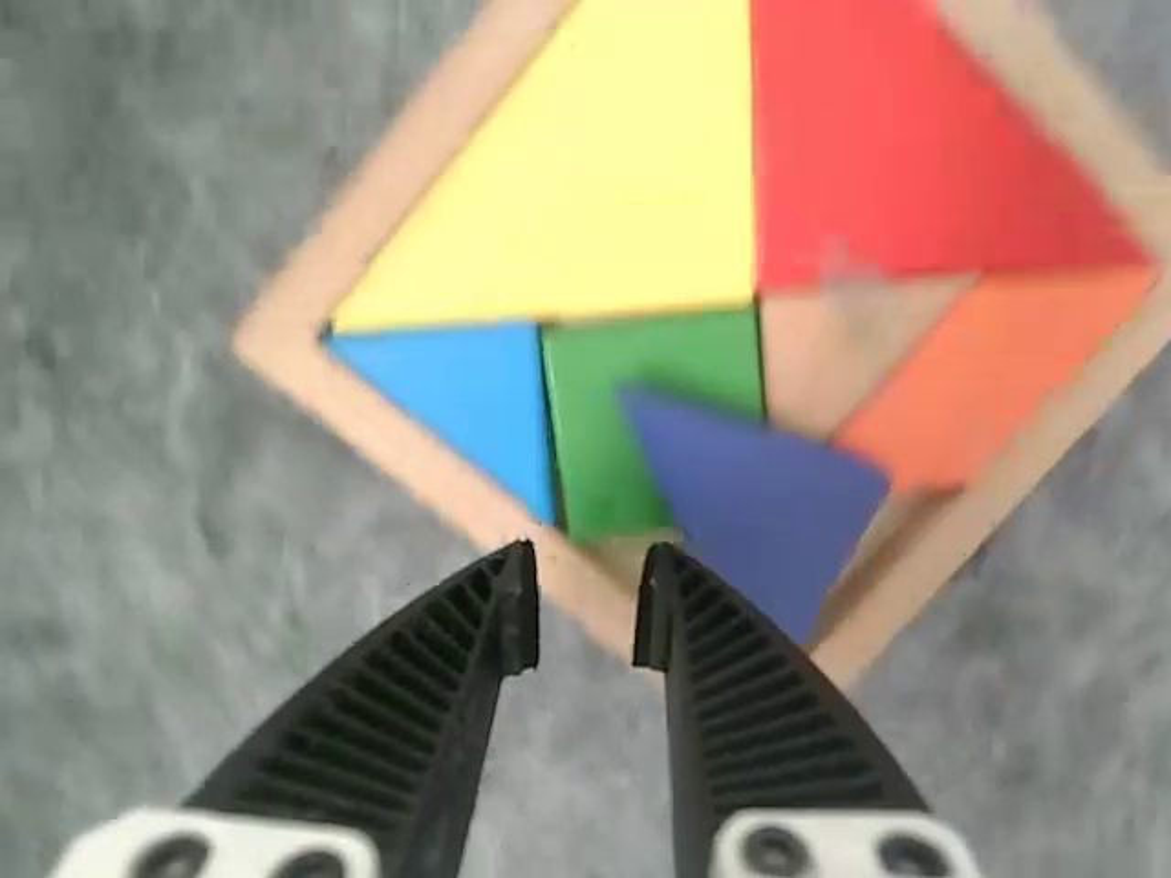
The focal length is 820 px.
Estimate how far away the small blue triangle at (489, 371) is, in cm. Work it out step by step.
Real span ≈ 2.4 cm
Edges: (440, 433), (529, 322)
Apparent span = √((529 − 440)² + (433 − 322)²) = 142 px
Depth = focal length × real span / apparent span = 820 × 2.4 / 142 = 13.9 cm
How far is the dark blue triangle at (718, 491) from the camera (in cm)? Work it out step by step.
Real span ≈ 4.1 cm
Edges: (645, 454), (850, 560)
Apparent span = √((850 − 645)² + (560 − 454)²) = 231 px
Depth = focal length × real span / apparent span = 820 × 4.1 / 231 = 14.6 cm
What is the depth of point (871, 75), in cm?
13.1
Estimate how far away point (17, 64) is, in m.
0.130
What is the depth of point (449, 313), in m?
0.133
